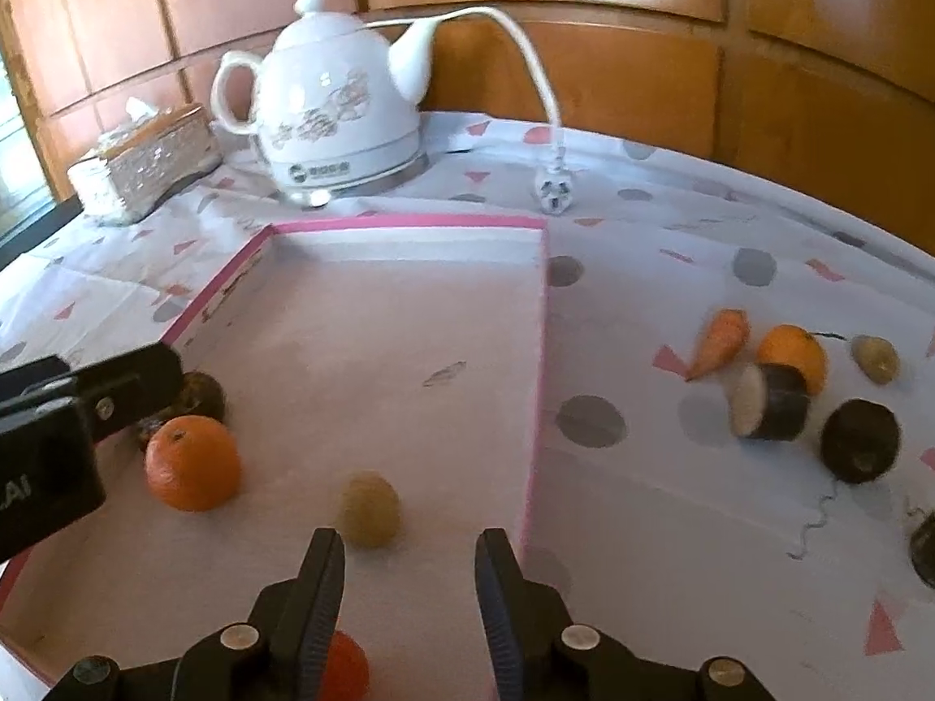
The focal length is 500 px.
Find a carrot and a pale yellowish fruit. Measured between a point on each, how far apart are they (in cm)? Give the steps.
Carrot: pixel (720, 342), depth ≈ 21.9 cm
Pale yellowish fruit: pixel (369, 510), depth ≈ 16.5 cm
Gap across the image ≈ 18.6 cm
Depth gap = 21.9 - 16.5 = 5.4 cm
Distance = √(gap across the image² + depth gap²) = √(18.6² + 5.4²) = 19.4 cm
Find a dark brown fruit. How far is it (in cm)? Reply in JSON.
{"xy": [201, 395], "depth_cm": 21.9}
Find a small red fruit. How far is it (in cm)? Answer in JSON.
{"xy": [343, 672], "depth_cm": 12.3}
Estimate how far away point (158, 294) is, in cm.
34.3
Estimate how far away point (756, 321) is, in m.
0.239
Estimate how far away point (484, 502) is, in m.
0.183
